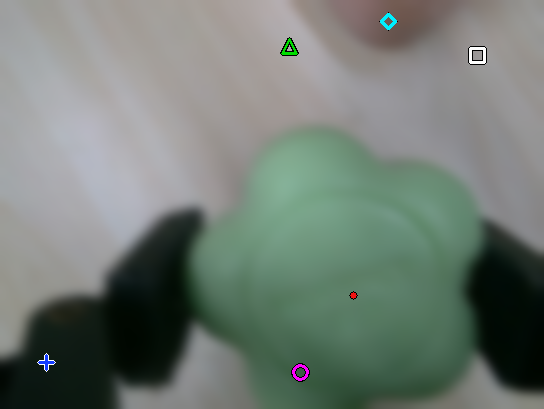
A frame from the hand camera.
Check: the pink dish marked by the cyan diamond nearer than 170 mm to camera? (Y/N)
Y.

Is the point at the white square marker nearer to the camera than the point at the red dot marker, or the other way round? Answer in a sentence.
Of the point at the red dot marker and the point at the white square marker, the shallower in depth is the point at the red dot marker.

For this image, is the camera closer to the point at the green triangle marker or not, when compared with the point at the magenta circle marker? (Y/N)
N.

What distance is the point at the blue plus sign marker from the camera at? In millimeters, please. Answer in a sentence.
Measured from the camera, the point at the blue plus sign marker is 53 mm away.

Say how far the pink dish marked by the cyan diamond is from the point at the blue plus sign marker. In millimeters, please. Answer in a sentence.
Measured in 3D, the distance from the pink dish marked by the cyan diamond to the point at the blue plus sign marker is 140 mm.

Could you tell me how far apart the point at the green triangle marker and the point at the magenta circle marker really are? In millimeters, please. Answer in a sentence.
The 3D distance between the point at the green triangle marker and the point at the magenta circle marker comes to 128 mm.

